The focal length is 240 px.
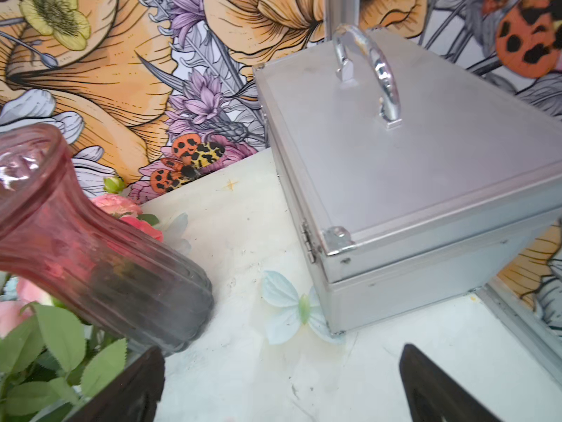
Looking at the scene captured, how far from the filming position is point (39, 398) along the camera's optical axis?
0.245m

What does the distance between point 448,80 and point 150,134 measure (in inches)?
15.94

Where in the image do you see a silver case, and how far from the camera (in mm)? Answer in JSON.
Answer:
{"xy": [423, 175], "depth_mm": 141}

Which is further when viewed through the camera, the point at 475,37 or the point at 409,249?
the point at 475,37

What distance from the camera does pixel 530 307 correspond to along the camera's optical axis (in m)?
0.255

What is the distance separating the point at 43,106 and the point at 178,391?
0.382 m

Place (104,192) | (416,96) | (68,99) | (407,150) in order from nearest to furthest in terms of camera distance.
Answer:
1. (407,150)
2. (416,96)
3. (68,99)
4. (104,192)

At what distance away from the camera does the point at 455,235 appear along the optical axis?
13.7 centimetres

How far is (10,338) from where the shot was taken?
0.836ft

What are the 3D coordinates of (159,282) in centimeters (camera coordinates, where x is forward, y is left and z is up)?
(20.8, 10.9, -6.0)

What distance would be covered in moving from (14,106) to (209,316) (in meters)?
0.358

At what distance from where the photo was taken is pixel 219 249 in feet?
1.116

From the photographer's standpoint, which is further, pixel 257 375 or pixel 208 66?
pixel 208 66

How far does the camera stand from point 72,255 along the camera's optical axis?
15.2 cm

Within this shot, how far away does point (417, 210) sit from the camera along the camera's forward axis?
0.129m

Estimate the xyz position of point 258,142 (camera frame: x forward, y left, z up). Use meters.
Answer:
(0.481, 0.045, 0.128)

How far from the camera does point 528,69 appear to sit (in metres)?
0.194

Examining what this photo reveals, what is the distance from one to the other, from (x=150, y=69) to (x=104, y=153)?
0.492 feet
